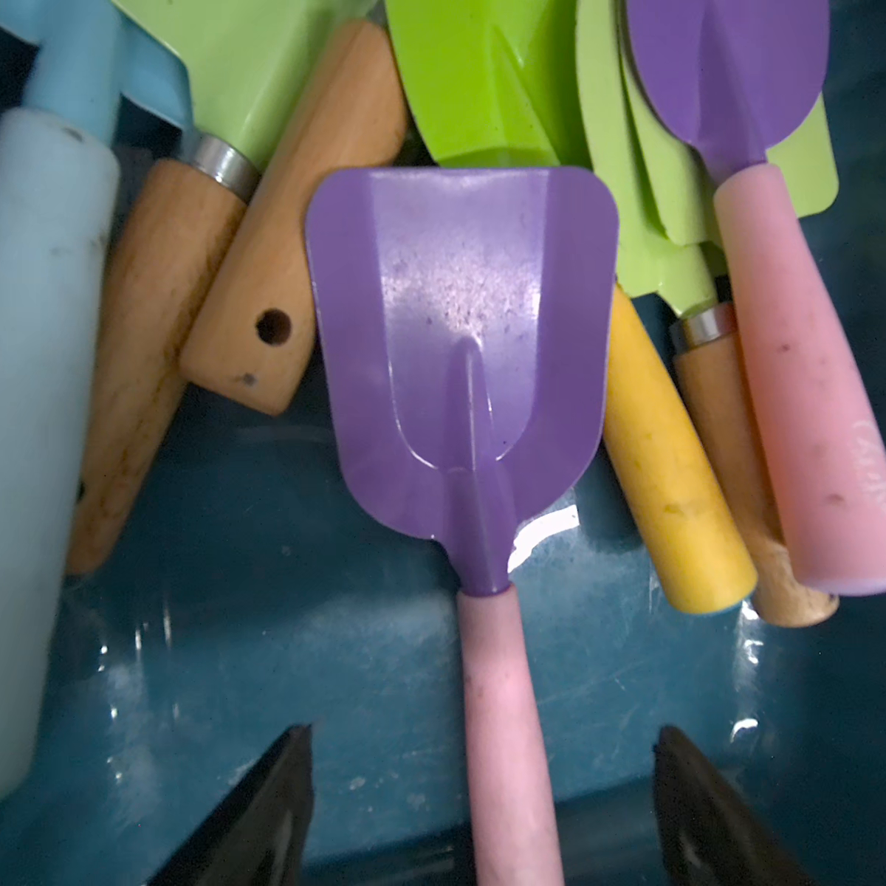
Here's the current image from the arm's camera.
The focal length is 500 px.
sideways and vertical correction to aim the gripper at the purple shovel in centimeters? 0.8 left / 5.7 up
Could you estimate how far the storage box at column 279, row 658 is from the camera in centimeters? 14.0
Forward gap along the gripper's axis between gripper tips and the purple shovel in centimeters? 5.0
